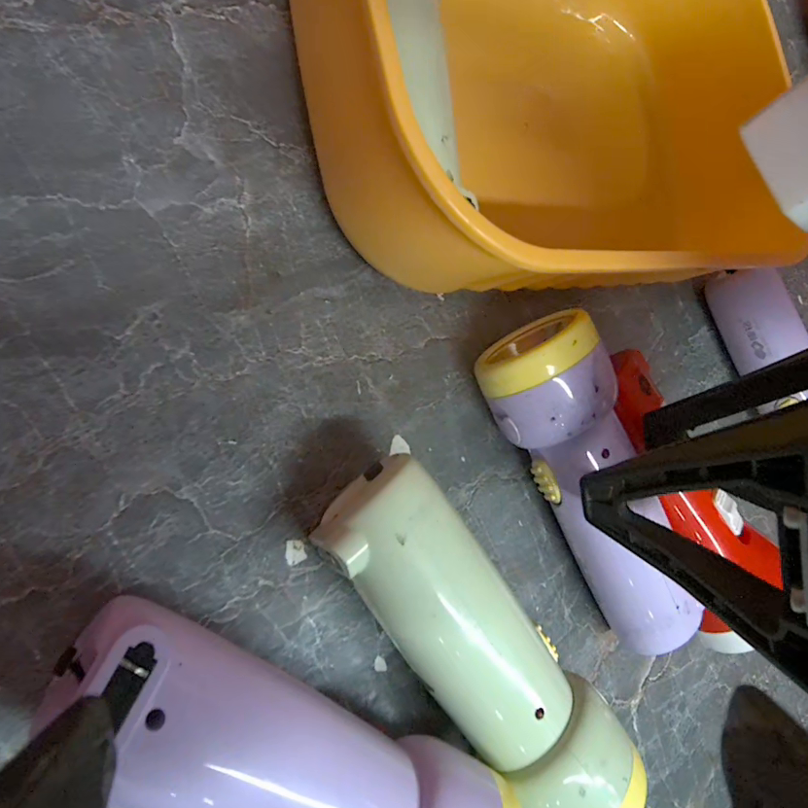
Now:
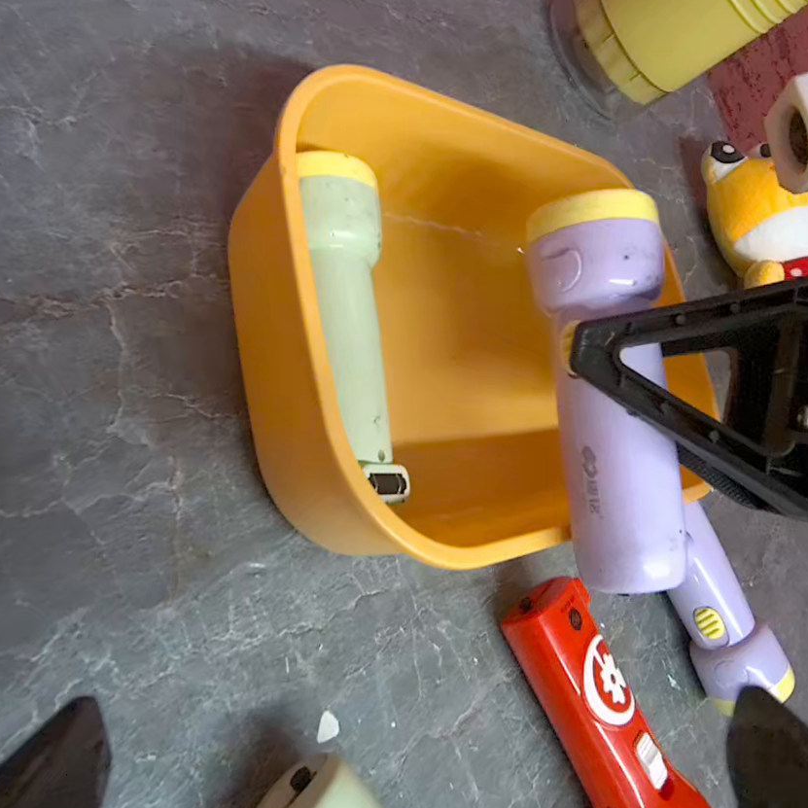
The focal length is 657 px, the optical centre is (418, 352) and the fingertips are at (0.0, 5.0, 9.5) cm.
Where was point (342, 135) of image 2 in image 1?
out of view
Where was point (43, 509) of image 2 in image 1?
[117, 205]
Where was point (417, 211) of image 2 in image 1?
out of view
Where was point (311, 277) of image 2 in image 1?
out of view
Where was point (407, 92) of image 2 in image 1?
out of view
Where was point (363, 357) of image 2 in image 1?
[431, 74]
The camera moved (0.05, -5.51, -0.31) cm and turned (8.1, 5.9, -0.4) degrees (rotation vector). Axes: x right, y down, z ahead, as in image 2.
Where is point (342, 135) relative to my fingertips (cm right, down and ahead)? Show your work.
Same point in image 1: out of view, so can't triangulate
Depth ≈ 25.4 cm
Right of the camera ≈ -2.9 cm
Down from the camera ≈ -7.9 cm
From the fingertips = (right, down, depth) − fingertips = (-2.9, -7.9, 25.4) − (0.0, 5.0, 9.5) = (-2.9, -12.9, 15.9) cm
Would closing now pinch that exact spot? no
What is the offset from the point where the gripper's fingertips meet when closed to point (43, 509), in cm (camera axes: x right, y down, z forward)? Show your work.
Same point in image 1: (117, 205)
Lens distortion: small, but non-square pixels can throw off triangulation
Depth ≈ 18.4 cm
Right of the camera ≈ -10.5 cm
Down from the camera ≈ 4.1 cm
From the fingertips = (right, down, depth) − fingertips = (-10.5, 4.1, 18.4) − (0.0, 5.0, 9.5) = (-10.5, -0.9, 8.9) cm
Would closing now pinch that exact spot? no
